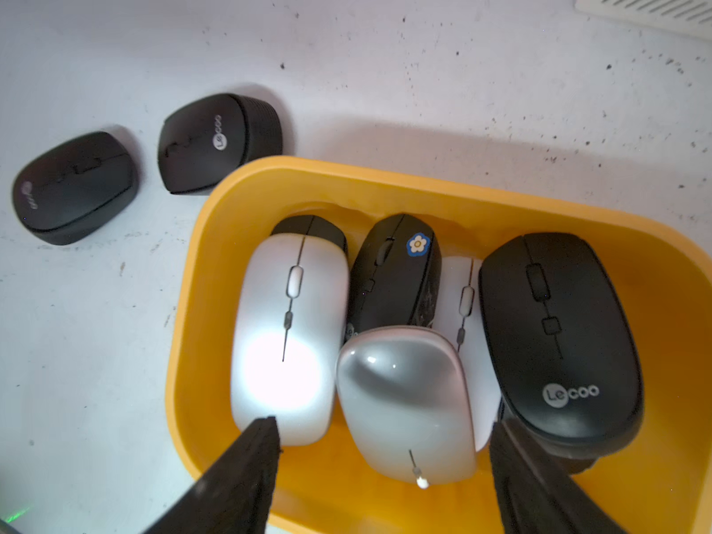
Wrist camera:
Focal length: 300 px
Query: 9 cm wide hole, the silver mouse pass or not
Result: Yes
